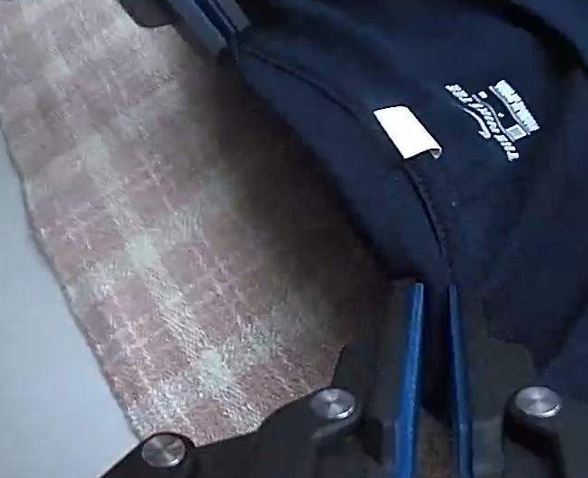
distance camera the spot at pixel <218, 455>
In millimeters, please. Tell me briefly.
The z-distance from the camera to the spot at pixel <218, 455> is 83 millimeters.
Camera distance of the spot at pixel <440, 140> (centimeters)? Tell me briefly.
The estimated depth of the spot at pixel <440, 140> from the camera is 14.5 centimeters.
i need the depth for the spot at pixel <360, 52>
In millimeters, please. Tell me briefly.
In this image, the depth of the spot at pixel <360, 52> is roughly 156 millimeters.
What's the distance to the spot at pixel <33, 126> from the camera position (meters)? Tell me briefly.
The distance from the camera to the spot at pixel <33, 126> is 0.197 meters.
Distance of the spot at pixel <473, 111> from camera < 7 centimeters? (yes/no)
No.
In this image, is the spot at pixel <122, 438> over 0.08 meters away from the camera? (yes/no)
Yes.
